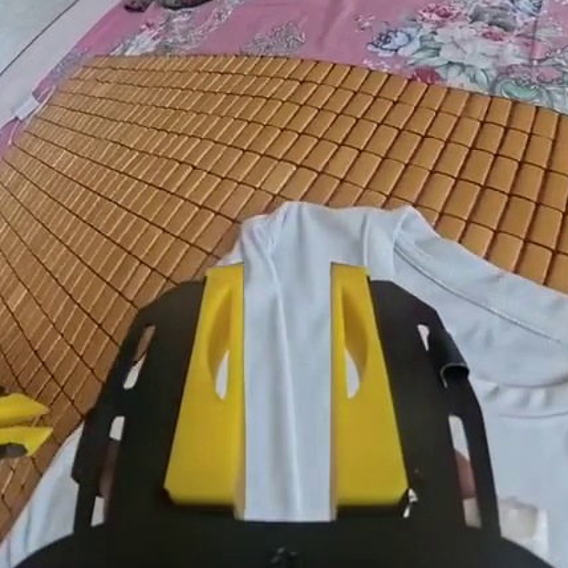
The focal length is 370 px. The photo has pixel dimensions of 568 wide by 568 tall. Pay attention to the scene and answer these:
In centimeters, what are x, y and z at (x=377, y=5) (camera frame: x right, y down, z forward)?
(13.8, -40.4, 44.4)

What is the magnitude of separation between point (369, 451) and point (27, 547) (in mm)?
420

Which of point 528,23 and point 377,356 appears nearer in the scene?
point 377,356

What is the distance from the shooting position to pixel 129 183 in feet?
1.432

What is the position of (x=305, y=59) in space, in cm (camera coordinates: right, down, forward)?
(2.9, -29.2, 43.2)

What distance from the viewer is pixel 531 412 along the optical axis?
0.206 meters

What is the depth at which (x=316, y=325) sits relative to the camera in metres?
0.283

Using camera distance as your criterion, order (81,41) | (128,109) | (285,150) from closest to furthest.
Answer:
(285,150), (128,109), (81,41)

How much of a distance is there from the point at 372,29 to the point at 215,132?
0.255 metres

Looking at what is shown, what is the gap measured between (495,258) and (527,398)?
106mm

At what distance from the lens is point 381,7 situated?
440 millimetres

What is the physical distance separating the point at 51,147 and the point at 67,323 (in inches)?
15.70

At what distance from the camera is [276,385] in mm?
273

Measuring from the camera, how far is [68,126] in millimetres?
588

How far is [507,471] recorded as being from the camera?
198mm

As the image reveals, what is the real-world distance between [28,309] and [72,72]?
2.106 feet

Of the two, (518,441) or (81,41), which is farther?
(81,41)

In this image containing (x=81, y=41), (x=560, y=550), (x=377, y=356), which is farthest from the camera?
(x=81, y=41)

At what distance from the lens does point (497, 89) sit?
0.321 meters

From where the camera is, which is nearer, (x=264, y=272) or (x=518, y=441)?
(x=518, y=441)

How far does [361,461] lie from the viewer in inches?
2.52

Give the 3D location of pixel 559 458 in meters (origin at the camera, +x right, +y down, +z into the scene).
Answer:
(0.178, 0.115, 0.188)

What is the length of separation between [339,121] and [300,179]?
3.28 inches
